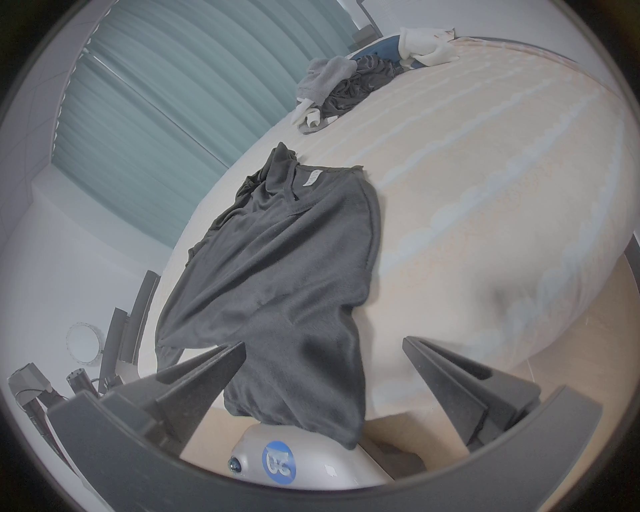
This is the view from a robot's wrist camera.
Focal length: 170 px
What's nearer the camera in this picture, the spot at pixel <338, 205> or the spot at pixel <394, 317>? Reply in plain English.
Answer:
The spot at pixel <394, 317>, it seems.
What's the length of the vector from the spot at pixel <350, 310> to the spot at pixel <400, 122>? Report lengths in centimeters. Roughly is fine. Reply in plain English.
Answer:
25 cm
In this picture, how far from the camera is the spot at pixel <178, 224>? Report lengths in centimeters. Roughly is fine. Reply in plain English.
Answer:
Somewhere near 185 cm.
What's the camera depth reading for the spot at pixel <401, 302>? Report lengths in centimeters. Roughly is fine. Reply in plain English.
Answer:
It's about 10 cm away.
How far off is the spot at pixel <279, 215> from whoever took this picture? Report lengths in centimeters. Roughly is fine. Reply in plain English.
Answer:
Depth: 22 cm.
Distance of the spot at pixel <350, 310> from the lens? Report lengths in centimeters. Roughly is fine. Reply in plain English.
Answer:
Around 11 cm.
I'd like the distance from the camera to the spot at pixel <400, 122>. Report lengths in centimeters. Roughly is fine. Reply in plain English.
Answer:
The camera is 19 cm from the spot at pixel <400, 122>.
